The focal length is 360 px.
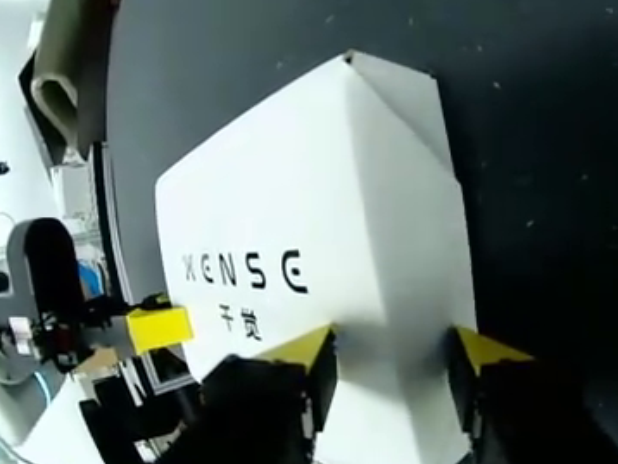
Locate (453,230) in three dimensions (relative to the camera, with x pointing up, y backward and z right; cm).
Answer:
(0.0, -10.8, 4.5)

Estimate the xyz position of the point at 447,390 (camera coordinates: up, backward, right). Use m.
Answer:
(-0.052, -0.102, 0.042)

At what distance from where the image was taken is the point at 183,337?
0.21 meters

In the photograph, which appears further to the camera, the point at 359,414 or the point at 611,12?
the point at 359,414

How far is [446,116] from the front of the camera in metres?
0.11

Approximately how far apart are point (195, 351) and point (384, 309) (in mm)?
170

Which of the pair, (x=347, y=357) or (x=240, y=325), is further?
(x=240, y=325)

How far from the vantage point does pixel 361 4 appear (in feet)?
0.43

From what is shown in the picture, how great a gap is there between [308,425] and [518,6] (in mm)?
135

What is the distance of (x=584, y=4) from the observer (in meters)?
0.07

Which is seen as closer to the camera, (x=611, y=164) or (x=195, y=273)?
(x=611, y=164)

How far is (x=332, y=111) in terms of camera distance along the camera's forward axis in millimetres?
94

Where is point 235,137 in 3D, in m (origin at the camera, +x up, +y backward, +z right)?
(0.035, -0.132, -0.029)

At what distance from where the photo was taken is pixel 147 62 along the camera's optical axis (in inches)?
15.69

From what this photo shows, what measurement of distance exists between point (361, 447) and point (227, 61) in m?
0.24

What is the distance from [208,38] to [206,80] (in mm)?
34

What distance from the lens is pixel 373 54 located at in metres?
0.13

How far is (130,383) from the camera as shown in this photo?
4.664 feet

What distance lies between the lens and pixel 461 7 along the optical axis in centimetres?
9.9

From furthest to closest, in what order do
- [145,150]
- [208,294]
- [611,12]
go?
[145,150] → [208,294] → [611,12]

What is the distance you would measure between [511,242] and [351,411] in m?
0.08

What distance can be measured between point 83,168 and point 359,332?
1657 mm

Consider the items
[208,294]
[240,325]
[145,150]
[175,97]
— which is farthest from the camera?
[145,150]
